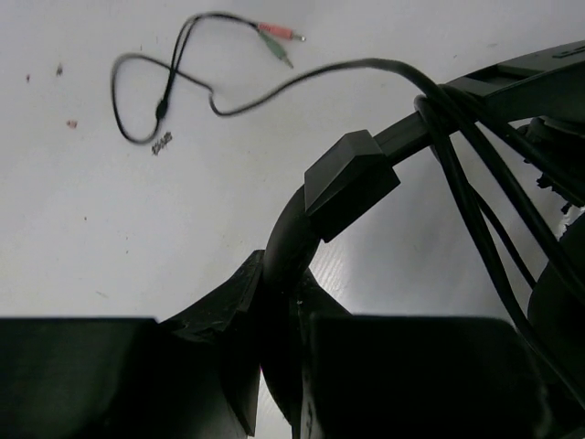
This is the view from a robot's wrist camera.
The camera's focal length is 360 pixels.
<question>Could you work out the distance between the point at column 107, row 288 and the point at column 210, row 23?
A: 0.301 m B: 0.774 m C: 0.188 m D: 0.482 m</question>
<answer>A</answer>
<question>For the point at column 14, row 222 and the point at column 304, row 72, whose distance to the camera is larger?
A: the point at column 14, row 222 B: the point at column 304, row 72</question>
<answer>A</answer>
<question>How far is the point at column 210, row 23 from where the picture was taken?
A: 0.629 m B: 0.373 m C: 0.221 m D: 0.131 m</question>
<answer>B</answer>
<question>I'd like the distance from the camera to the point at column 277, row 25.
A: 0.230 m B: 0.355 m</question>
<answer>B</answer>
<question>Find the distance between the point at column 14, row 222 and the point at column 277, row 25.
A: 0.373 m B: 0.221 m C: 0.131 m</question>
<answer>A</answer>
<question>Depth comparison between the point at column 523, row 250 and the point at column 107, row 288: which is farther?
A: the point at column 523, row 250 B: the point at column 107, row 288</question>
<answer>B</answer>
<question>How far is the point at column 393, row 43 from me, looking through this camera?
A: 0.472 m B: 0.328 m C: 0.228 m D: 0.158 m</question>
<answer>B</answer>
